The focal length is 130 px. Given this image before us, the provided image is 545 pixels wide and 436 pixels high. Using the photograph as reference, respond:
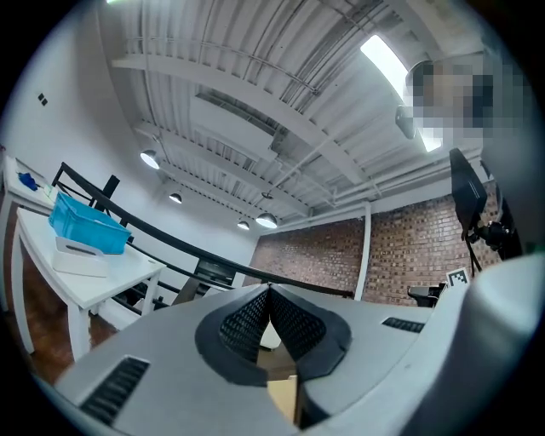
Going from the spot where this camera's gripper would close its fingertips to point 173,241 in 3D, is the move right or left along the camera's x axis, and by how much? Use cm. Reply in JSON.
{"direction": "left", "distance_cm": 84.9}

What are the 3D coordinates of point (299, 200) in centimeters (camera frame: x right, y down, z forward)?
(82.4, -47.1, 378.2)

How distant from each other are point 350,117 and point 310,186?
5.347ft

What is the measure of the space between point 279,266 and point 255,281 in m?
1.766

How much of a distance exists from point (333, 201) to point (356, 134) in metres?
1.474

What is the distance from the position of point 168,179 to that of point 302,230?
643.4cm

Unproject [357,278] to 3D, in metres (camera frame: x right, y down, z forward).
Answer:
(1.458, 1.073, 1.834)

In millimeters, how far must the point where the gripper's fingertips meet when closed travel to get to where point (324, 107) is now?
2114

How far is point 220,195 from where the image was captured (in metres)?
4.827

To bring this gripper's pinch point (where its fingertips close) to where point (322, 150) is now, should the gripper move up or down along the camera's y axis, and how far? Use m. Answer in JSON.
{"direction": "up", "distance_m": 1.041}

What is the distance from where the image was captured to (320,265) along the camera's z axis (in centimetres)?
271.3

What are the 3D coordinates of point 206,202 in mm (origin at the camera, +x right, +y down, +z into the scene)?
(-3114, -669, 5739)

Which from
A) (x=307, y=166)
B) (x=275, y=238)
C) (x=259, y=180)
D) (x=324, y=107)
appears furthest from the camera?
(x=275, y=238)

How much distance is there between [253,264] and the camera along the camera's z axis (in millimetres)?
6180

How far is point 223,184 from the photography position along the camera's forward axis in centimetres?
444.4

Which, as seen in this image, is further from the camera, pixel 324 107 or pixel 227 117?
pixel 227 117

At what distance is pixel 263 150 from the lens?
202.8 cm

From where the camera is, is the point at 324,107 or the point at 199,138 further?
the point at 199,138

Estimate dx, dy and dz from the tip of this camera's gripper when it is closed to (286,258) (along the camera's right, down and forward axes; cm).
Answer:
(47.3, 132.5, 394.5)

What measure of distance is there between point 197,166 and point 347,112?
432.0cm

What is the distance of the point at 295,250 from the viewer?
12.409ft

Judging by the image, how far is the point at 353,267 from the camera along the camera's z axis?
1.988 m

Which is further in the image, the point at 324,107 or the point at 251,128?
the point at 251,128

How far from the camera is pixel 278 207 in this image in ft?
15.481

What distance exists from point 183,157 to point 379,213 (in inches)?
215.47

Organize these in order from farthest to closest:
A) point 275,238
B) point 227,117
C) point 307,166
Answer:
point 275,238
point 307,166
point 227,117

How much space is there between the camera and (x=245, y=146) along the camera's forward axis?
6.734ft
